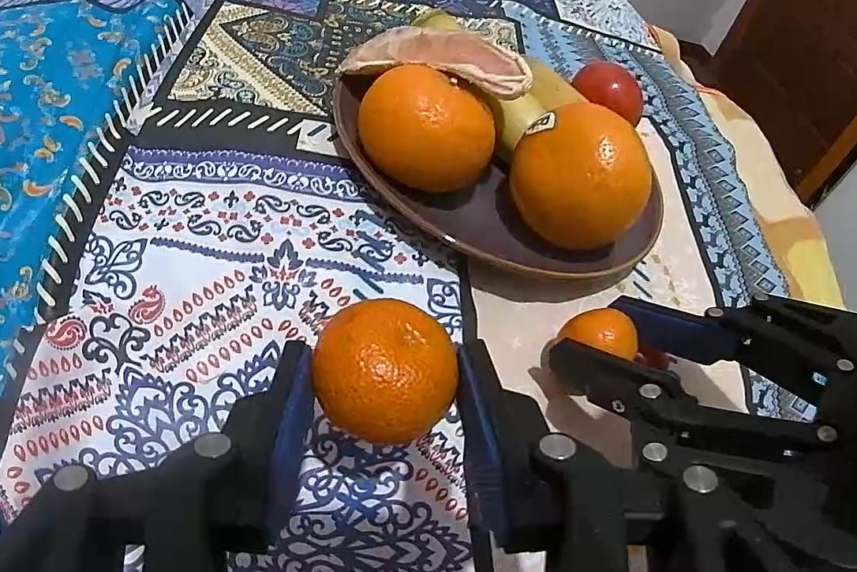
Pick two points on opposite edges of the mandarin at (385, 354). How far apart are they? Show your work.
Real size: about 3.6 cm
Endpoints: (385, 298), (385, 445)
Size in pixels = 445 - 298 = 147 px
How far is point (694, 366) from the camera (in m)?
0.20
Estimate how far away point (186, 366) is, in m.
0.16
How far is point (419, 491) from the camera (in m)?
0.15
